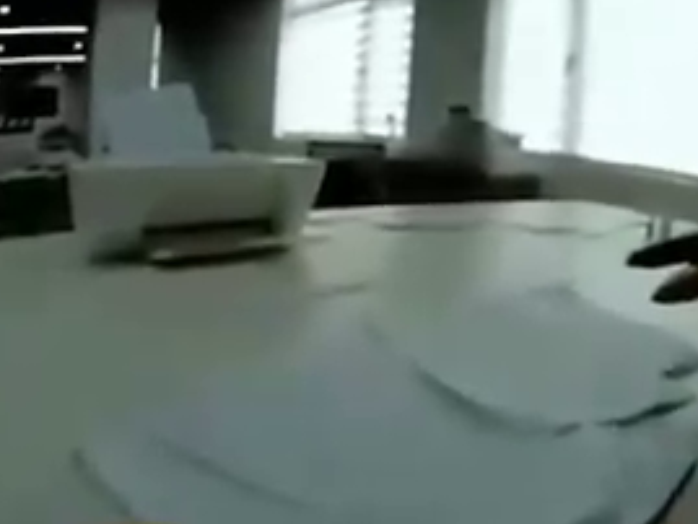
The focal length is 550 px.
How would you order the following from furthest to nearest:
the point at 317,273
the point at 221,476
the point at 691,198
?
the point at 691,198 → the point at 317,273 → the point at 221,476

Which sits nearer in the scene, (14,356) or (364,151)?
(14,356)

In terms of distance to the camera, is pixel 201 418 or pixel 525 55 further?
pixel 525 55

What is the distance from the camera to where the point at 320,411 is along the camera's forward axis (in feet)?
1.279

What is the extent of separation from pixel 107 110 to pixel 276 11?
14.244ft

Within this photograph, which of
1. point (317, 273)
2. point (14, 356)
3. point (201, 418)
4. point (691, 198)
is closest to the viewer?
point (201, 418)

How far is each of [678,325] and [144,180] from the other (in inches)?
31.15

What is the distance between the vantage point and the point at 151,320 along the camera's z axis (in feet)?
1.842

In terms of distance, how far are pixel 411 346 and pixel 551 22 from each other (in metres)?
2.805

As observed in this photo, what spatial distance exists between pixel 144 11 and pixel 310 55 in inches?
92.41

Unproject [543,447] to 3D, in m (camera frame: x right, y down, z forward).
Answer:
(0.128, 0.123, 0.331)

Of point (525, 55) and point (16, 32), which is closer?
point (525, 55)

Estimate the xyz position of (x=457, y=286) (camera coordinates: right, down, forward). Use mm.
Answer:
(150, 33, 742)

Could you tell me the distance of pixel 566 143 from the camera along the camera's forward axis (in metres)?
2.731

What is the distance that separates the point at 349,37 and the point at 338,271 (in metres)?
3.704

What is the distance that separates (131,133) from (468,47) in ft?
8.575

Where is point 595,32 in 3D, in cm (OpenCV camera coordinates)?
(127.0, -122.8, 248.9)

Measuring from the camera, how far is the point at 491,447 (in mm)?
339

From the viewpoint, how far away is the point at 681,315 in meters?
0.654

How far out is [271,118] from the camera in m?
5.022

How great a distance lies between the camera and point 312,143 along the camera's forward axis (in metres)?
3.126

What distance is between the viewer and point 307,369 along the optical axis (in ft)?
1.508

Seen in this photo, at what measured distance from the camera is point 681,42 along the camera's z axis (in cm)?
212.0
